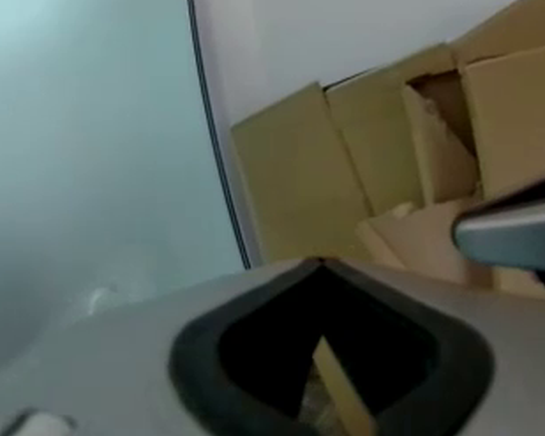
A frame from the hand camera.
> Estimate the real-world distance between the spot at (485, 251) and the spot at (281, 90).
84.2 cm
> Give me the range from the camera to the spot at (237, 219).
89.7 cm
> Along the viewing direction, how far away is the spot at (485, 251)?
12.2 cm
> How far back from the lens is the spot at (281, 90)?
82.7 cm
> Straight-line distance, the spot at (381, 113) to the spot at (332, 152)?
14.7 cm
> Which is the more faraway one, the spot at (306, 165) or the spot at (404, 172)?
the spot at (306, 165)
